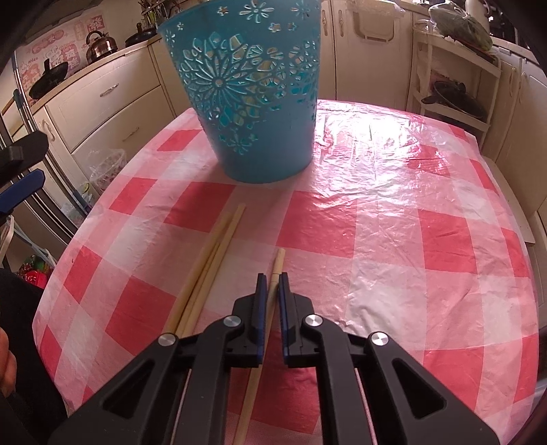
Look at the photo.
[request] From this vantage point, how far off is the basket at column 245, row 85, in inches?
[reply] 4.3
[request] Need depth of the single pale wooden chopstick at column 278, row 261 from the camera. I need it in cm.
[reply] 13.8
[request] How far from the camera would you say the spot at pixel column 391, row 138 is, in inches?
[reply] 8.3
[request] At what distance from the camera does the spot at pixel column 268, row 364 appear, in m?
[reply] 0.100
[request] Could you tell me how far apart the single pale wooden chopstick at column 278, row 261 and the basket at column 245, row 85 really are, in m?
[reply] 0.118
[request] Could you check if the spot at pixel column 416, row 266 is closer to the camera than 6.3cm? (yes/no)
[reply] no
